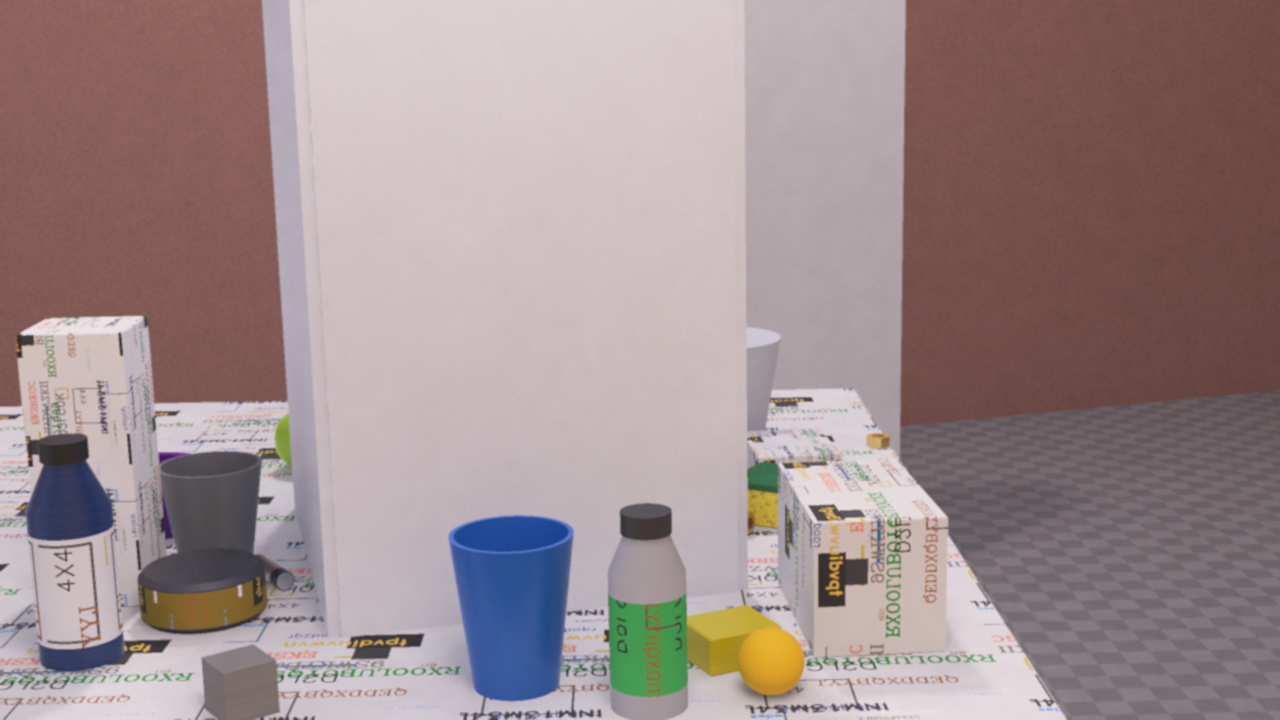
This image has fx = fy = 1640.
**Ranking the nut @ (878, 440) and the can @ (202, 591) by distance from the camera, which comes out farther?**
the nut

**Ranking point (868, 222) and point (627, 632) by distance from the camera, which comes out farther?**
point (868, 222)

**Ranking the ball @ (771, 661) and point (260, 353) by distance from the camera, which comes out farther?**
point (260, 353)

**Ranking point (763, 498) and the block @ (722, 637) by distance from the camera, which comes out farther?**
point (763, 498)

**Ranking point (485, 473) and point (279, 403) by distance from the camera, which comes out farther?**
point (279, 403)

